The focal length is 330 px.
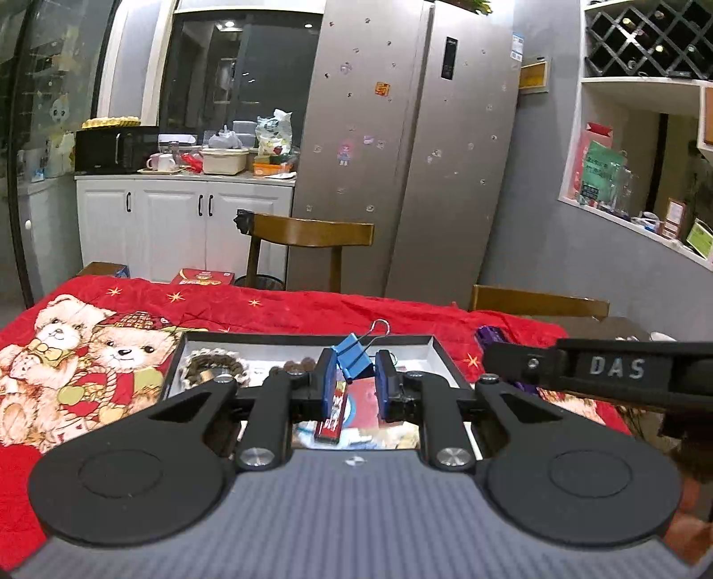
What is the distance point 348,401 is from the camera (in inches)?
13.93

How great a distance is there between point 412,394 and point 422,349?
13.93 inches

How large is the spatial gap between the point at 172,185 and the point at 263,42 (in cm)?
110.6

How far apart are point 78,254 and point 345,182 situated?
1.815 meters

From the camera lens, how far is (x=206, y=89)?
1776mm

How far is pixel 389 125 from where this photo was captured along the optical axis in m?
1.260

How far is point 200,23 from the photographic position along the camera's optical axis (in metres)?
1.553

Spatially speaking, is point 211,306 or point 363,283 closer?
point 211,306

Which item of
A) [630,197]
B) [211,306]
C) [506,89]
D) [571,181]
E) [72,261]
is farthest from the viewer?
[72,261]

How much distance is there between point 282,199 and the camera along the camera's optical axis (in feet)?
5.500

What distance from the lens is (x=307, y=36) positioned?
170.6cm

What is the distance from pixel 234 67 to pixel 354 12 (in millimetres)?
1099

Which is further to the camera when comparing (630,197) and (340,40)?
(340,40)

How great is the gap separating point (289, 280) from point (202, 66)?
1.604 metres

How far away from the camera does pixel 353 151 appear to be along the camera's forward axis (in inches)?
50.63

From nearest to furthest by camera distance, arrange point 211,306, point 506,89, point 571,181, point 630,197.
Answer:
point 211,306 < point 630,197 < point 571,181 < point 506,89

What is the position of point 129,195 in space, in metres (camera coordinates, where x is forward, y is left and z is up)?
(1.500, 1.265, 0.475)

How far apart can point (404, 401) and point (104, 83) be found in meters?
2.573

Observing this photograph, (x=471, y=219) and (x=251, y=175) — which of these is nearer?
(x=471, y=219)

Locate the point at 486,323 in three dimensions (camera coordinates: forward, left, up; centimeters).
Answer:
(56.9, -23.5, -7.7)

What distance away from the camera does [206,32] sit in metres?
1.595

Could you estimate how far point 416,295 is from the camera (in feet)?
5.213

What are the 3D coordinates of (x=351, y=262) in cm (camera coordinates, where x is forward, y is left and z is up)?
(148.3, 2.1, 8.1)
